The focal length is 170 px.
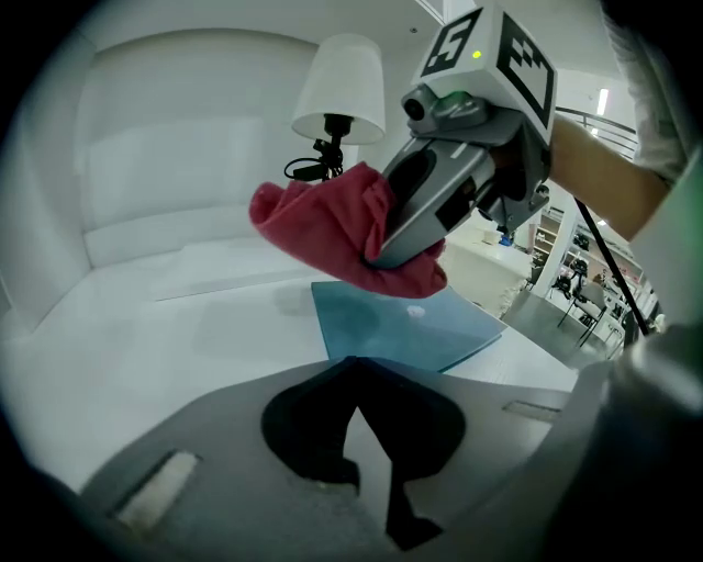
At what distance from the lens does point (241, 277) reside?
18.4 cm

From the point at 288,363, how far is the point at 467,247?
80.7 centimetres

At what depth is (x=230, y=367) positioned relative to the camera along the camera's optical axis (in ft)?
0.307

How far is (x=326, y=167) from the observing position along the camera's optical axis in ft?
0.820

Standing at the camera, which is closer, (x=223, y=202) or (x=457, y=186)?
(x=457, y=186)

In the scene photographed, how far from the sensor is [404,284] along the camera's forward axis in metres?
0.125

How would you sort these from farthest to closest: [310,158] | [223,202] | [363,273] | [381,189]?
[223,202], [310,158], [363,273], [381,189]

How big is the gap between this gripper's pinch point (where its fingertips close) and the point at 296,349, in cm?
5.4

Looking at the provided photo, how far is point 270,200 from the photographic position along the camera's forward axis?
98mm

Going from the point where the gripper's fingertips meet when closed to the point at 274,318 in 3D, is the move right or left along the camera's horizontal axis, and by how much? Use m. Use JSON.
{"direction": "left", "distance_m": 0.083}

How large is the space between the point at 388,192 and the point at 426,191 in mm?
24

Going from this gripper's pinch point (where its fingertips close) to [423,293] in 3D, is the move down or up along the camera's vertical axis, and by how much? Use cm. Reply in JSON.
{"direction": "up", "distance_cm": 4.1}

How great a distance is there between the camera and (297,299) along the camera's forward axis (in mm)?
179

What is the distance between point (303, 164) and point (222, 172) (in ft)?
0.592

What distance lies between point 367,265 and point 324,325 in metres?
0.068

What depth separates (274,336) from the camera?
0.128m

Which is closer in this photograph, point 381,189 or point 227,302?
point 381,189

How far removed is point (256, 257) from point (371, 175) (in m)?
0.220

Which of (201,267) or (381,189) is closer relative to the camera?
(381,189)

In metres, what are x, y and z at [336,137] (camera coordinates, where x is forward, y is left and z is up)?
(0.226, 0.028, 0.235)

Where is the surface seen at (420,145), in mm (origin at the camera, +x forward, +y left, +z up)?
(104, -52, 105)

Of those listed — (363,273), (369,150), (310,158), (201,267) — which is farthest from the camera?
(369,150)

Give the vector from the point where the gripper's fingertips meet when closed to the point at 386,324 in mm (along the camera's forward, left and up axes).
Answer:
(43, -23, 10)

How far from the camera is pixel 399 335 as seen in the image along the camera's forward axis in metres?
0.141

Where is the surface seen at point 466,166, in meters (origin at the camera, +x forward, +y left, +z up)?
(0.066, -0.058, 0.058)

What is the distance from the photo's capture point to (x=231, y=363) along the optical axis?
0.314 ft

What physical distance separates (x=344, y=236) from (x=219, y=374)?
126 mm
